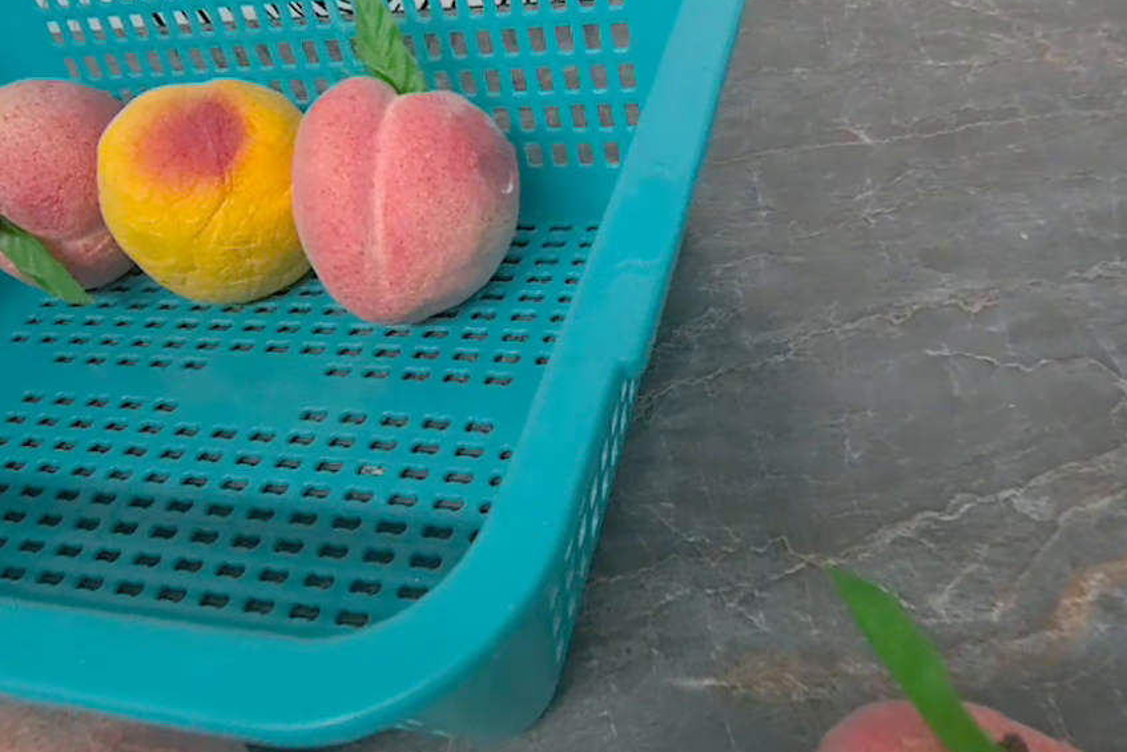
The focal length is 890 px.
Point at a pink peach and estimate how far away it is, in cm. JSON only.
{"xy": [405, 165], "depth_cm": 27.4}
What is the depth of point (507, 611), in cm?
12.3
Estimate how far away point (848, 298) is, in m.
0.297
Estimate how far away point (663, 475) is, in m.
0.264
